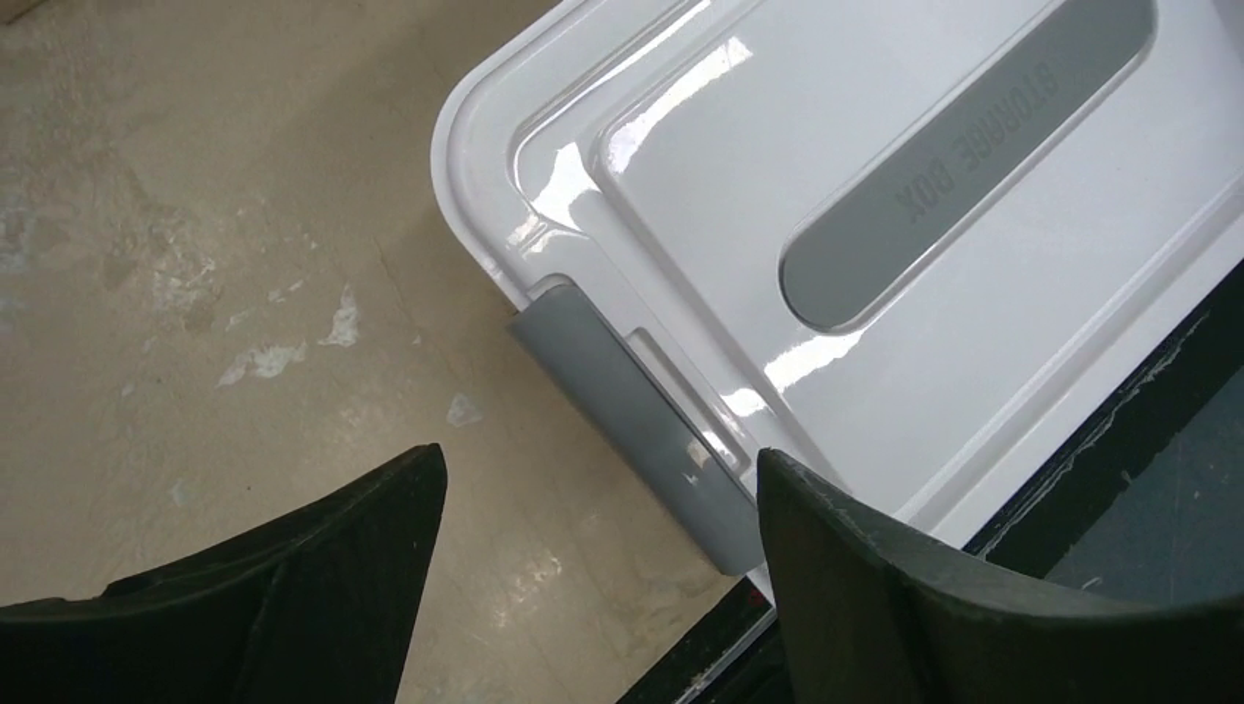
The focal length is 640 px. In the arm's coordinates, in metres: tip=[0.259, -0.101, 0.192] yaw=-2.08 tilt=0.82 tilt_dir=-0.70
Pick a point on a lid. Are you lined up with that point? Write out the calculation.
Lid: pixel (883, 206)
Going straight down, the gripper lands at: (540, 386)
Offset right in the picture ≈ 0.094 m
Offset up in the picture ≈ 0.070 m
Picture right, in the arm's axes = (cos(yaw), sin(yaw)) = (cos(-2.08), sin(-2.08)) = (-0.487, -0.873)
Picture up, in the arm's axes = (-sin(yaw), cos(yaw)) = (0.873, -0.487)
Move = offset right × picture right + offset up × picture up = 0.094 × (-0.487, -0.873) + 0.070 × (0.873, -0.487) = (0.015, -0.116) m
New position = tip + move = (0.259, -0.101) + (0.015, -0.116) = (0.274, -0.217) m
Length of the move = √(0.015² + (-0.116)²) = 0.117 m
Lined up (within 0.02 m)? 0.117 ≥ 0.02, so no
